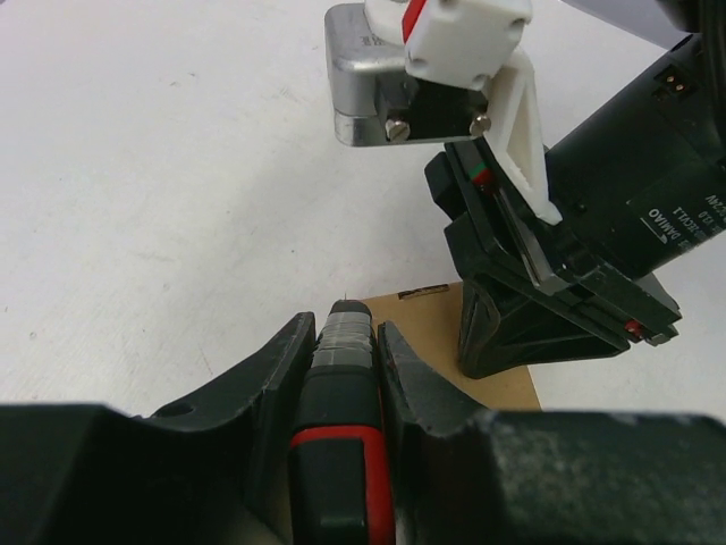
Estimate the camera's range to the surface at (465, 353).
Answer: 21.8 cm.
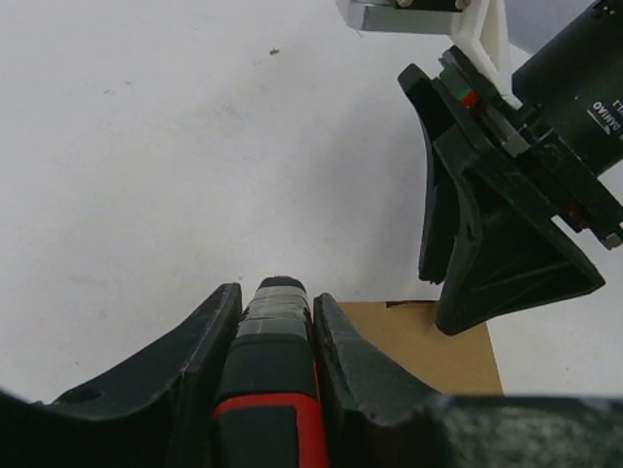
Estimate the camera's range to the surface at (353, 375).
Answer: 8.6 cm.
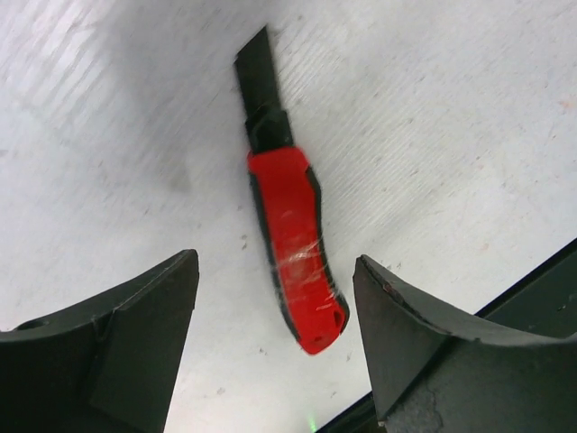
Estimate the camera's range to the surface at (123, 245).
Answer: 18.0 cm.
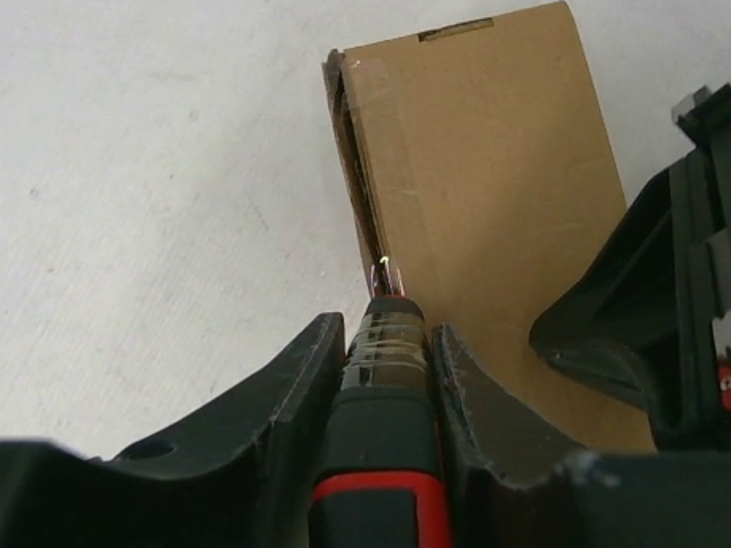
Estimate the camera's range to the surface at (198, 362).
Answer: 29.0 cm.
